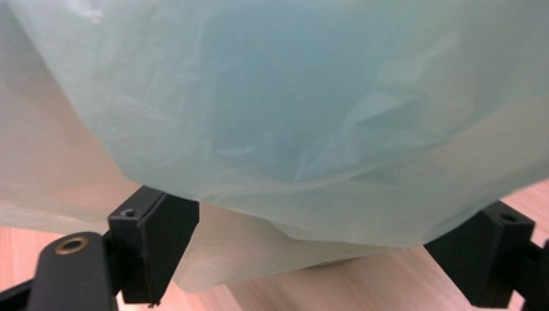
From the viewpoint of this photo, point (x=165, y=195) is 76 millimeters away.
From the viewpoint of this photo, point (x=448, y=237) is 79 millimeters away.
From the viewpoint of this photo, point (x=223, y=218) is 177 millimeters away.
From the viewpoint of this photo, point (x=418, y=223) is 89 millimeters away.
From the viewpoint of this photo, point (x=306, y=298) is 147 millimeters away.
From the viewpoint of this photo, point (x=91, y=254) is 58 millimeters away.
